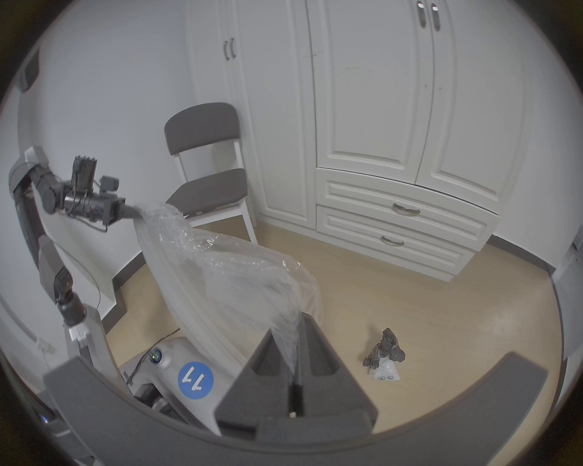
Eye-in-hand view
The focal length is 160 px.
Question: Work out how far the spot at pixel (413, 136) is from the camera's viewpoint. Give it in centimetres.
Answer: About 38.0 cm from the camera.

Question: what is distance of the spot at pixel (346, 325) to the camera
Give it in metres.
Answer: That's 0.555 m.

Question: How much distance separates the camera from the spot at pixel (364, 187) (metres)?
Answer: Maybe 0.585 m.

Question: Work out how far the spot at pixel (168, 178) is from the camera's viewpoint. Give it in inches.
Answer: Looks like 36.5 in.

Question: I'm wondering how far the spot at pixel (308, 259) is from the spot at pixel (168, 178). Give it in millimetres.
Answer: Best guess: 1131 mm.

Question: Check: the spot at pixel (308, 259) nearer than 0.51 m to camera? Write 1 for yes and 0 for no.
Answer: 0

